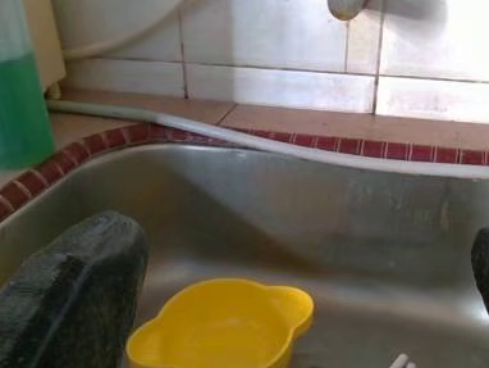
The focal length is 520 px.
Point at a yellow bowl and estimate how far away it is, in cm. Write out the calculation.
Pixel: (219, 339)
Edge pixels: (163, 307), (289, 364)
Span in the image = √((289 - 163)² + (364 - 307)²) = 138 px
Physical span ≈ 10.9 cm
Depth = focal length × physical span / span in the image = 520 × 10.9 / 138 = 41.1 cm
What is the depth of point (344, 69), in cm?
47.8
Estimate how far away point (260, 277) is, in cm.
48.4
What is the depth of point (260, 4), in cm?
46.9
